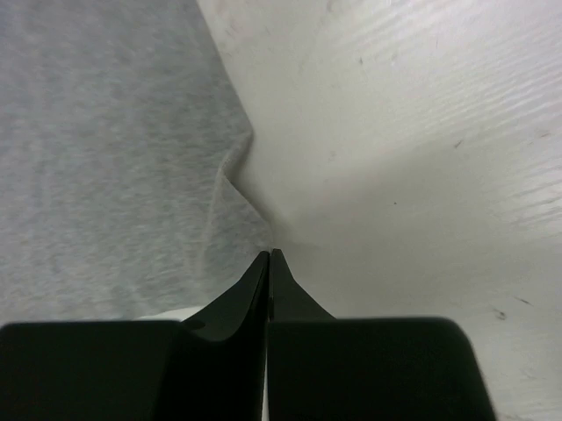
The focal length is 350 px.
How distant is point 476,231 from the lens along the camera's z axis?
0.14m

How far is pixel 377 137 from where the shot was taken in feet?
0.45

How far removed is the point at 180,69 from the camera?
15.7 cm

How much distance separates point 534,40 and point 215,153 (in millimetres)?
129

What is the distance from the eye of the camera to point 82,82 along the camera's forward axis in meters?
0.18

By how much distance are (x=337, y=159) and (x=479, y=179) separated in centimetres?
5.4

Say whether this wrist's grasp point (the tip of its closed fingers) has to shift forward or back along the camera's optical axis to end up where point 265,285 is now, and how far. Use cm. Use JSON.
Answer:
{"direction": "back", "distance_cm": 4.1}

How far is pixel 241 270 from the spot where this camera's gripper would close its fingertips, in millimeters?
37

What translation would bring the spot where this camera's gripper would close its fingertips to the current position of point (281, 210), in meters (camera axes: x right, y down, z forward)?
(0.004, -0.020, 0.013)

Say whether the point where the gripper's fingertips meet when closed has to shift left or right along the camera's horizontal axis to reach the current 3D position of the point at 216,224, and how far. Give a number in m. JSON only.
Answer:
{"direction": "left", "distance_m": 0.029}

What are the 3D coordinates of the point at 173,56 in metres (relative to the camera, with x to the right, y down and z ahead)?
(-0.050, -0.072, 0.156)

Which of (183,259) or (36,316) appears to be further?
(36,316)

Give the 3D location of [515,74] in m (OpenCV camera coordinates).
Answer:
(0.079, -0.047, 0.115)

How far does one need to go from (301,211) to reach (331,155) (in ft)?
0.10

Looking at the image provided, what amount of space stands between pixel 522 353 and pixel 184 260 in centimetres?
16.6

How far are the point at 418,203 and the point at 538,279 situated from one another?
0.177 feet

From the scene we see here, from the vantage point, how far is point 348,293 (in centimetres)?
16.3

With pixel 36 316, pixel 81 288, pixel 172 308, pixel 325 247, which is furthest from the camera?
pixel 36 316

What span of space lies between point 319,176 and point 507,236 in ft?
0.25

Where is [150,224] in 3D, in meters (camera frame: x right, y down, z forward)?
(-0.074, 0.006, 0.193)

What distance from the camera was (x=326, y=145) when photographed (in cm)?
14.5

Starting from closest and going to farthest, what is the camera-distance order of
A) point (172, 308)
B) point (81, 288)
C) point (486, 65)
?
1. point (486, 65)
2. point (172, 308)
3. point (81, 288)

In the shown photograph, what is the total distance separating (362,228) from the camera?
0.15 m

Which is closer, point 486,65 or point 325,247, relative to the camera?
point 486,65

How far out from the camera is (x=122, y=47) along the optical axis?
16.4 centimetres

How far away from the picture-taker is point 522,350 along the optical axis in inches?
5.62

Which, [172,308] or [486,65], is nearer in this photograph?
[486,65]
